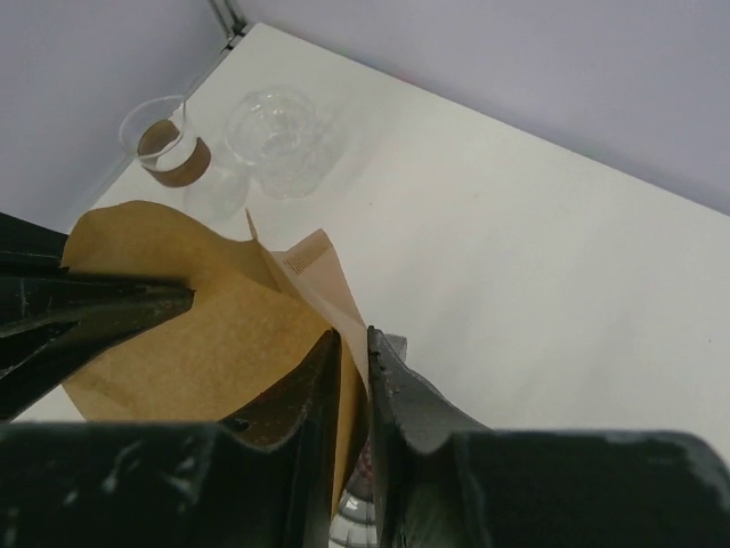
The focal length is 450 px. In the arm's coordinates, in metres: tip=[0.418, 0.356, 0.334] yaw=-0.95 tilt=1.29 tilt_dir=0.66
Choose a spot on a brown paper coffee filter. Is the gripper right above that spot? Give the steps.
Brown paper coffee filter: at (196, 368)
Spot straight below the gripper: (405, 428)
Gap right in the picture ≈ -0.050 m
Gap up in the picture ≈ -0.011 m (as if seen from straight overhead; perspective puts the point's pixel above the landing spot)
Picture right, in the arm's axes = (cos(yaw), sin(yaw)) = (cos(-0.95), sin(-0.95)) = (0.582, -0.813)
Picture up, in the arm's axes = (-sin(yaw), cos(yaw)) = (0.813, 0.582)
Move = gap right × picture right + gap up × picture up = -0.050 × (0.582, -0.813) + (-0.011) × (0.813, 0.582) = (-0.038, 0.034) m
New position = tip + move = (0.418, 0.356) + (-0.038, 0.034) = (0.380, 0.390) m
Length of the move = √((-0.038)² + 0.034²) = 0.051 m
Lined up (within 0.02 m)? 0.051 ≥ 0.02, so no
